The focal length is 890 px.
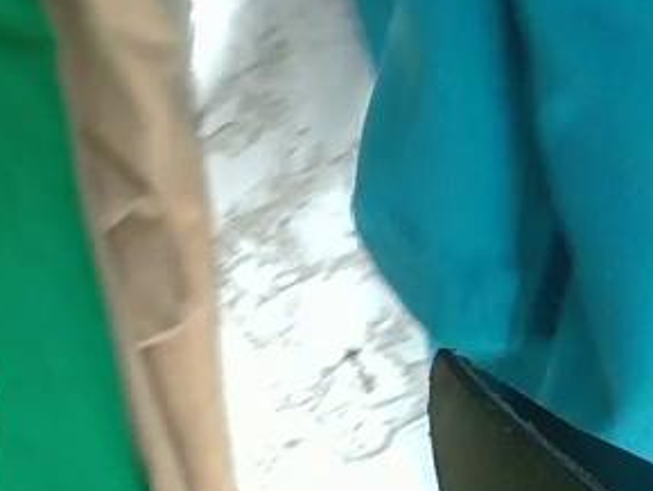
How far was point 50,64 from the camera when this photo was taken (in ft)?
0.541

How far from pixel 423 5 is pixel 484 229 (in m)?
0.039

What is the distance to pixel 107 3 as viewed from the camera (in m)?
0.184

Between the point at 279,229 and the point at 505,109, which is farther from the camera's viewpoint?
the point at 279,229

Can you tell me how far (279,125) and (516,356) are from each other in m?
0.073

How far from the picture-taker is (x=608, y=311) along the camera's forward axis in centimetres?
15.0

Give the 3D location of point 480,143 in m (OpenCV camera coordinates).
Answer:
(0.025, -0.017, 0.151)

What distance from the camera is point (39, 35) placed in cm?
16.3

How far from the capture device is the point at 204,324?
0.722 feet

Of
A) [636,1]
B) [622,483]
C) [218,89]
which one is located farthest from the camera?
[218,89]

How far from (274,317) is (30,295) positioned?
2.55 inches

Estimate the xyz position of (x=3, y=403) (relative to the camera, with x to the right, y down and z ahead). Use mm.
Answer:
(-72, 35, 190)

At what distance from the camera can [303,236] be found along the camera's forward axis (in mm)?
210

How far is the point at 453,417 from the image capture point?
0.136 metres

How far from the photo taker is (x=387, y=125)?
0.537 feet

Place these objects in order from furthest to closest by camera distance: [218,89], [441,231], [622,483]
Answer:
[218,89]
[441,231]
[622,483]

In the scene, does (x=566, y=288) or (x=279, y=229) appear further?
(x=279, y=229)

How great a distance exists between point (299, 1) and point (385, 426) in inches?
4.27

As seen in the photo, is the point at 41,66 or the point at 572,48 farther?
the point at 41,66

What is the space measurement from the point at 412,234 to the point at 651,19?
53mm

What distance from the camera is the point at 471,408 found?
12.6 cm

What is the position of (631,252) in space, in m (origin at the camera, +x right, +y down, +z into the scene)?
(0.048, 0.001, 0.146)

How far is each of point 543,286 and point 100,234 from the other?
0.314ft
